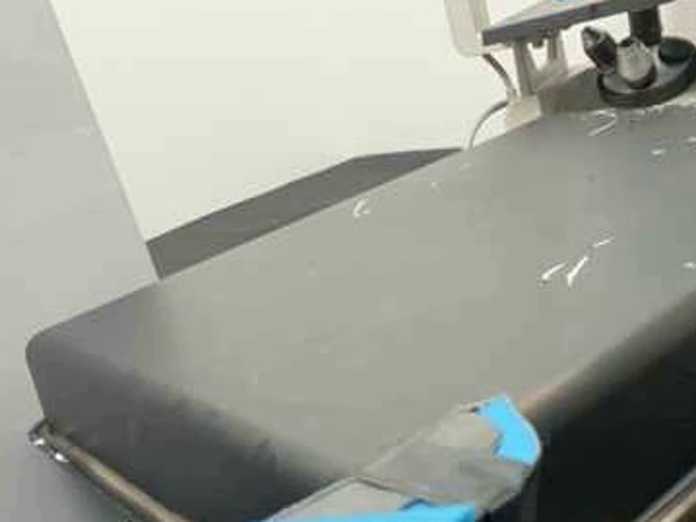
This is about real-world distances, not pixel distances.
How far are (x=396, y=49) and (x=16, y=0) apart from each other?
1103mm

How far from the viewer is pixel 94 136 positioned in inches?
18.82

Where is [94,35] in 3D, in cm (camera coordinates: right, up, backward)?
(-36.7, 32.4, -131.2)

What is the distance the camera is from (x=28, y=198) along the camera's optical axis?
1.481ft

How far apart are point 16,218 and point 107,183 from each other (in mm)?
54

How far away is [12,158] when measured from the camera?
1.469 ft

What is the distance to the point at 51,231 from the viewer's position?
45.8 centimetres

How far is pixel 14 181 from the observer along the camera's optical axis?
44.8cm

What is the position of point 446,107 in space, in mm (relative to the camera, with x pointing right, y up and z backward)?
(171, 263, -1515)

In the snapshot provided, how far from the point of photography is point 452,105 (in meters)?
1.511

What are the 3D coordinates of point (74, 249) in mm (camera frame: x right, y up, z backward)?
(-144, 6, -467)

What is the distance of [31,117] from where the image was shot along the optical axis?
0.457m

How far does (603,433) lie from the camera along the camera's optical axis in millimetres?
185

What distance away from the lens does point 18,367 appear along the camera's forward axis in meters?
0.444
